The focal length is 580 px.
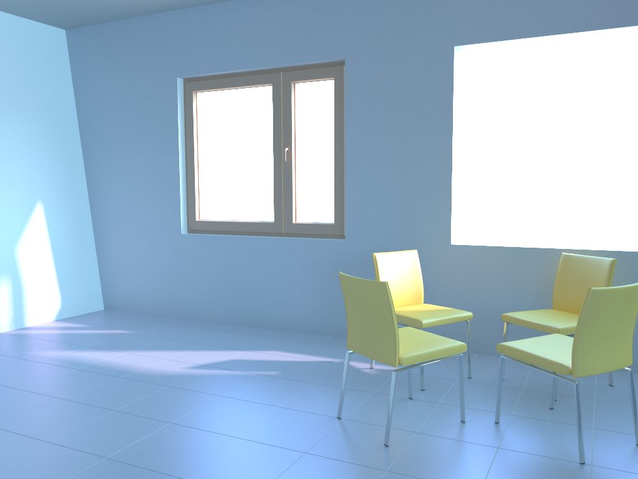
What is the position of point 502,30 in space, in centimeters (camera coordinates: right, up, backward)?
(112, 128, -354)

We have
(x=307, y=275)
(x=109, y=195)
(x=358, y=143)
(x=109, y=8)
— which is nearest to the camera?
(x=358, y=143)

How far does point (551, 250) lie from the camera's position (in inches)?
138

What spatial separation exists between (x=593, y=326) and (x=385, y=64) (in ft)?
7.59

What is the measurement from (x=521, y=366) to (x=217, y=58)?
3111 millimetres

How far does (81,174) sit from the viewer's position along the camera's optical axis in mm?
5174

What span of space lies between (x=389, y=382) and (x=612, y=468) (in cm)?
125

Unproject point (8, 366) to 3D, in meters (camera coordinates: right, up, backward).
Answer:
(-1.91, -0.78, -3.56)

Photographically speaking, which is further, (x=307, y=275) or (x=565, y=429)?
(x=307, y=275)

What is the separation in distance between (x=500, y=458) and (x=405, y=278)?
54.1 inches

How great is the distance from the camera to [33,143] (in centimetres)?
477

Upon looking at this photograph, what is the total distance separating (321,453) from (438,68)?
2.52m

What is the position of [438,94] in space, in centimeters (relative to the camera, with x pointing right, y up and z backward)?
(77, 94, -375)

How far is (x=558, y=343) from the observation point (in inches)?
103

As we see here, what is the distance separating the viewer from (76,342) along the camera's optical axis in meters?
4.11

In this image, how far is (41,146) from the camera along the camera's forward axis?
4832 mm

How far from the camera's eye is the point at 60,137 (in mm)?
5009

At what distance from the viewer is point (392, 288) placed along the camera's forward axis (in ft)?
11.3

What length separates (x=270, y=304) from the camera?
444 cm

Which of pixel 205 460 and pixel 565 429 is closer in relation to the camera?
pixel 205 460

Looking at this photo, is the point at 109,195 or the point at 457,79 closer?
the point at 457,79

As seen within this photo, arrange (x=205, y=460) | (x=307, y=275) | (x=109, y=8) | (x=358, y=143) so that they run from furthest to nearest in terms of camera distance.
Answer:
(x=109, y=8), (x=307, y=275), (x=358, y=143), (x=205, y=460)

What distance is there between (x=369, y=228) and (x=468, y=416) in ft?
5.32
